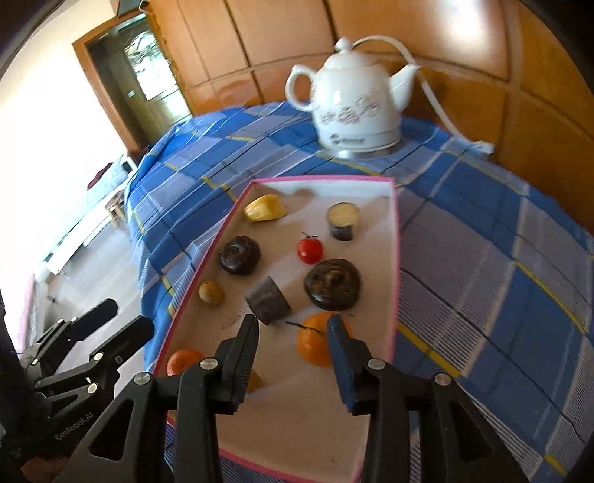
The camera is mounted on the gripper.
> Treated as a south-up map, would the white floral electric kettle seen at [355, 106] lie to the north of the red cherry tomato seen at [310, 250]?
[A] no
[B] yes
A
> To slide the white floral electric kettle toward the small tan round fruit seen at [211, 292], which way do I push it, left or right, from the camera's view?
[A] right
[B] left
B
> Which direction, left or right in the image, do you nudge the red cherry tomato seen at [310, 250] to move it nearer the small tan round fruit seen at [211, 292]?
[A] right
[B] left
B
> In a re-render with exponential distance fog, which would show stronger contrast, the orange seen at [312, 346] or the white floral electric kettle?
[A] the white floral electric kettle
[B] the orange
B
